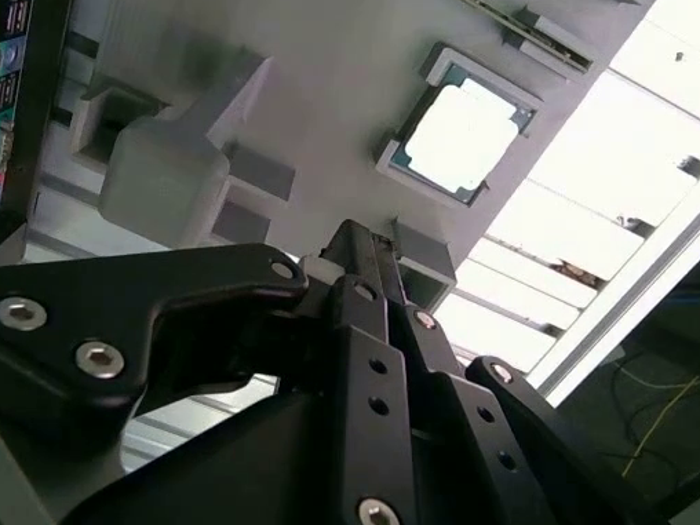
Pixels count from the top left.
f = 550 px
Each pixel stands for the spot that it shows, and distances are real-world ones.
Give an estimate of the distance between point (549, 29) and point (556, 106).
It comes to 4.7 cm.

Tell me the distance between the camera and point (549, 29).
The camera is 23.2 cm from point (549, 29).

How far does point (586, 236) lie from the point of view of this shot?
Around 31.4 cm.

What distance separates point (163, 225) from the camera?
Its depth is about 14.9 cm.

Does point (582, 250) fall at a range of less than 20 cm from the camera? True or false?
False.

